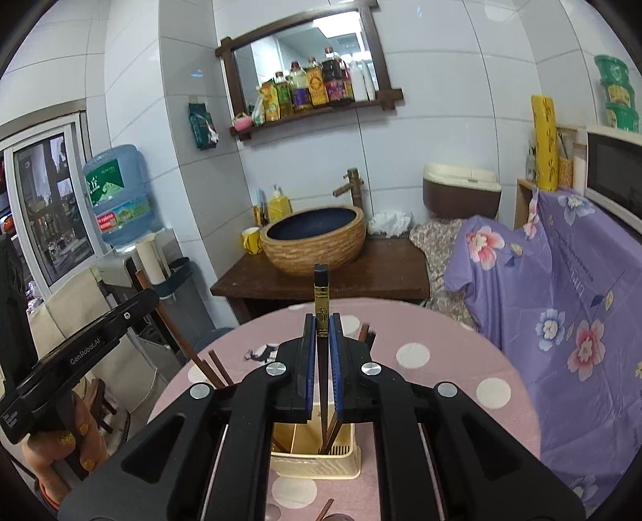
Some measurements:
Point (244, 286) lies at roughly 85.1 cm from the camera.
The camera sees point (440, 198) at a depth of 74.8 cm.
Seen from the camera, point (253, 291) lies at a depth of 82.2 cm.
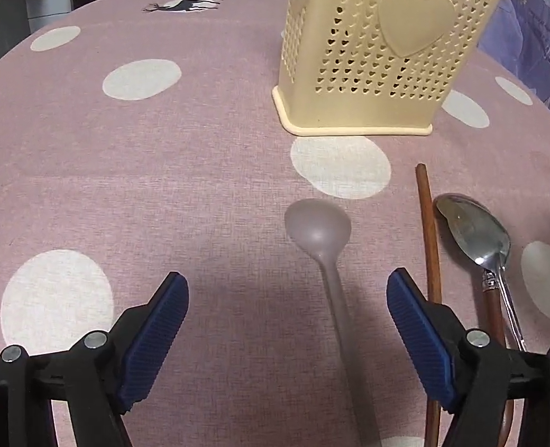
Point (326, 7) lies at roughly 14.2 cm from the camera.
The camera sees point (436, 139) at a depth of 24.2 cm.
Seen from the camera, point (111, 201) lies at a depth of 17.0 cm.
